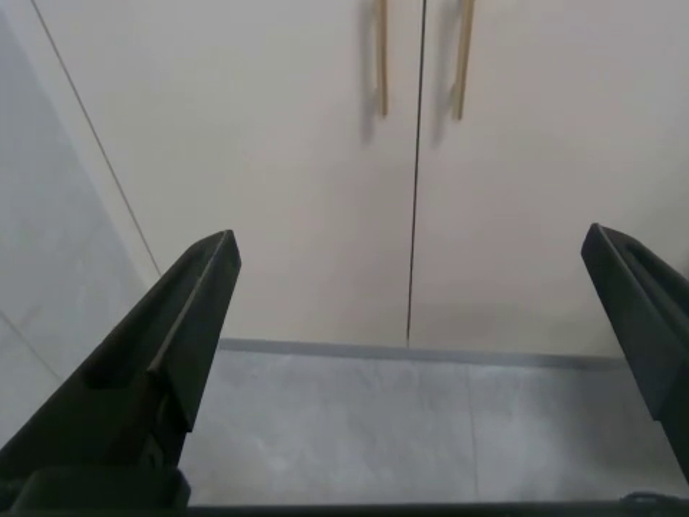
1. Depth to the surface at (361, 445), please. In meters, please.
0.806 meters.
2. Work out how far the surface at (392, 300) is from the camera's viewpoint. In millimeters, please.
It's roughly 734 millimeters from the lens.
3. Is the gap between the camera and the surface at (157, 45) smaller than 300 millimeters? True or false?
false
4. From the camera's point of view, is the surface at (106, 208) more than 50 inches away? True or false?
false
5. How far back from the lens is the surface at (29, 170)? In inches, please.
21.5 inches from the camera.
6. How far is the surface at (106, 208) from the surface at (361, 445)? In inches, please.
My estimate is 21.6 inches.
